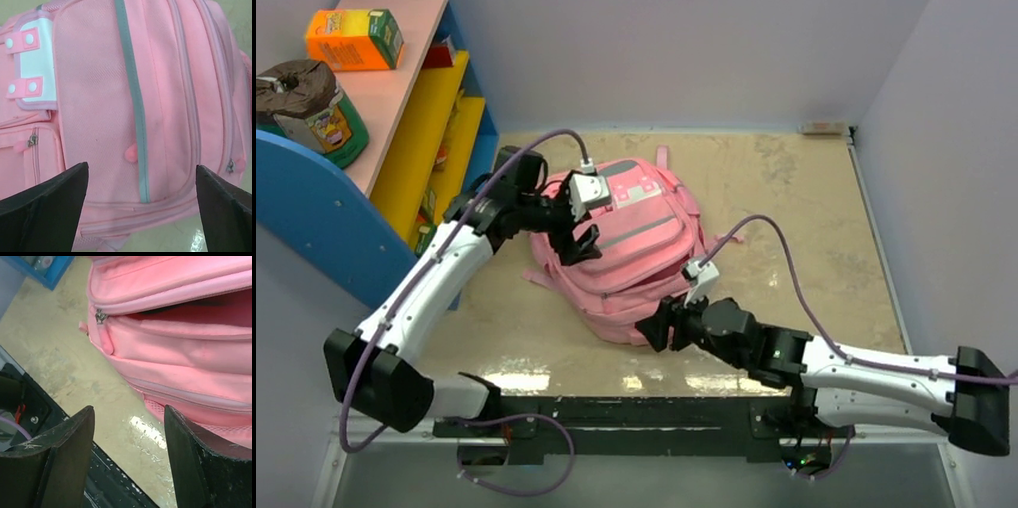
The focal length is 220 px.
Moving straight along its axis, the tool tip reaches the level of the bag near (x=110, y=99) after 0.088 meters.
Centering the tool tip on the bag near (x=110, y=99) calls for a sideways translation of 0.033 meters left.
